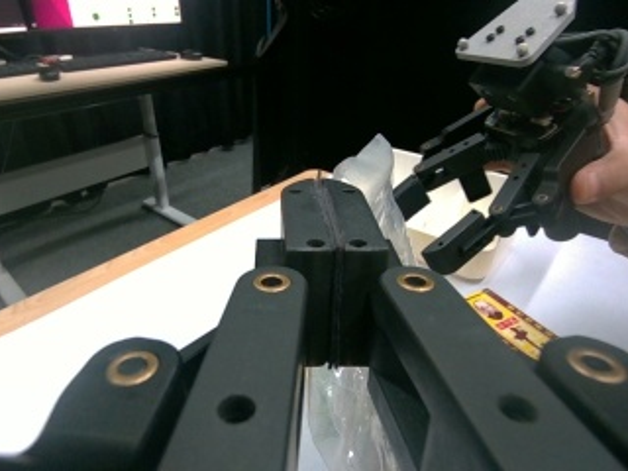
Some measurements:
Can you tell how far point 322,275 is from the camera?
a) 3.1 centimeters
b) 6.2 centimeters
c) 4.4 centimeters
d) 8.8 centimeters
d

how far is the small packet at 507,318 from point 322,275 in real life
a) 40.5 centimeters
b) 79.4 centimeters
a

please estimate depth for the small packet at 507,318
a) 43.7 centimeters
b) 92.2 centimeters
a

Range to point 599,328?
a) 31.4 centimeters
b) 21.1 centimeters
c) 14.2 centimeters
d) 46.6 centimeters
d

